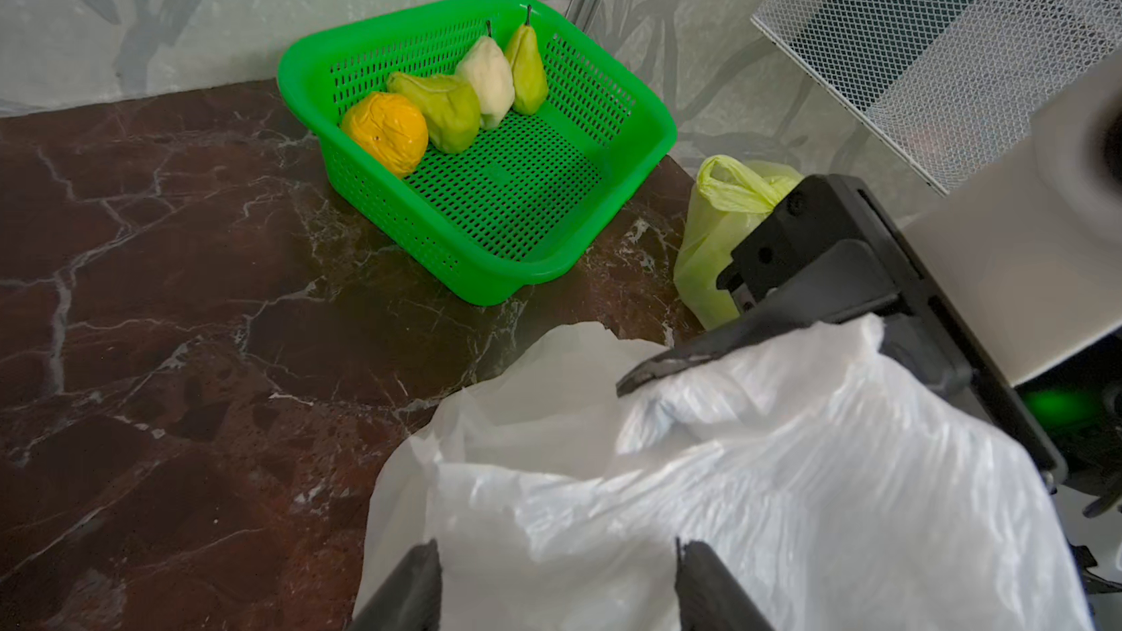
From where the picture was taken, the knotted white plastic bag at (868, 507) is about 10.1 centimeters away.
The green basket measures 26.6 centimeters across.
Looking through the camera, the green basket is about 47.0 centimeters away.
